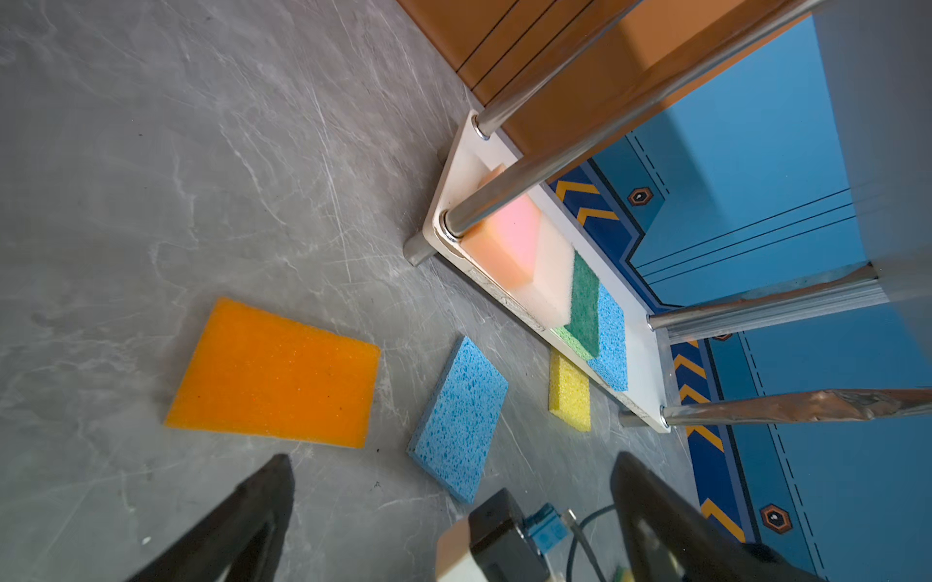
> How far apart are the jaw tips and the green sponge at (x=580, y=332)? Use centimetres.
30.1 cm
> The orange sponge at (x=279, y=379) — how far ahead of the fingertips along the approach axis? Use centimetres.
10.0 cm
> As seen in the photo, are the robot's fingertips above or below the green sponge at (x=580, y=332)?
below
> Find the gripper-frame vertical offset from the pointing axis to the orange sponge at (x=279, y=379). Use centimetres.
5.4 cm down
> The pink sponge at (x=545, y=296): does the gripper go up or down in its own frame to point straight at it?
down
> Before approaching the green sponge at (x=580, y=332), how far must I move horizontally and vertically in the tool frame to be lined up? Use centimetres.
14.4 cm to the right / 11.7 cm down
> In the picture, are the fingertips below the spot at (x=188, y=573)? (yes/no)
no
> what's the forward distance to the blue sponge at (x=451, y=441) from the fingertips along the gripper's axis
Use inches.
5.3 in
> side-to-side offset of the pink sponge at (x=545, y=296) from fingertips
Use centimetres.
9.3 cm to the right
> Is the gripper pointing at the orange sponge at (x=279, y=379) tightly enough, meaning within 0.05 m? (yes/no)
no
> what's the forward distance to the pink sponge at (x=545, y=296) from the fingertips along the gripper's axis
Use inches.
8.6 in
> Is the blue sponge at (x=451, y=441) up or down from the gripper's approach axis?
down
